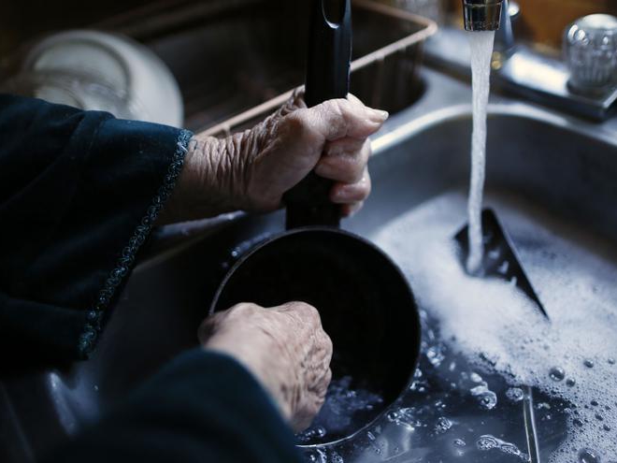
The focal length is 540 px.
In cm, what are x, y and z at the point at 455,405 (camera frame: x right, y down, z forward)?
(15, 18, 55)

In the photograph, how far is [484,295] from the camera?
664 millimetres

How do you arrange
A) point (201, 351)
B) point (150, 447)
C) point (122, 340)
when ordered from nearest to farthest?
1. point (150, 447)
2. point (201, 351)
3. point (122, 340)

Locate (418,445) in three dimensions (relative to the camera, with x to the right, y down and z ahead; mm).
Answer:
(106, 207, 517)

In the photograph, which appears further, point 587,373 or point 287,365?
point 587,373

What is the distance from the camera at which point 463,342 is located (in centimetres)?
61

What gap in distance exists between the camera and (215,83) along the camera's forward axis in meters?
1.12

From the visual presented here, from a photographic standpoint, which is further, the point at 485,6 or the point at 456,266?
the point at 456,266

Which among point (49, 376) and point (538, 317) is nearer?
point (49, 376)

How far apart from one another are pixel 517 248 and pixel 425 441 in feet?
1.06

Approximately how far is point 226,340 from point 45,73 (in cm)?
60

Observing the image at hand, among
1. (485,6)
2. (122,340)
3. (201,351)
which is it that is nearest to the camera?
(201,351)

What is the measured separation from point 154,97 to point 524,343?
0.61m

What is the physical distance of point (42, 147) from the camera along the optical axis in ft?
1.64

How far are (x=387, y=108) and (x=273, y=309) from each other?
19.6 inches

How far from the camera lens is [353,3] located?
0.93m

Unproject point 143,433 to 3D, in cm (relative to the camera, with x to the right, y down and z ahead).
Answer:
(-8, 10, 28)

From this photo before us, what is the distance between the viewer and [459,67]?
2.79ft

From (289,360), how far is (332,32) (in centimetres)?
28

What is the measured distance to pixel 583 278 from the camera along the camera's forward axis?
0.67 metres

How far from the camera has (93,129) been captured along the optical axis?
1.69ft

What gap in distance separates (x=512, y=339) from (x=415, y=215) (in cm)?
26

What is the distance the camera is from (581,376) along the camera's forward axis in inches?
21.7
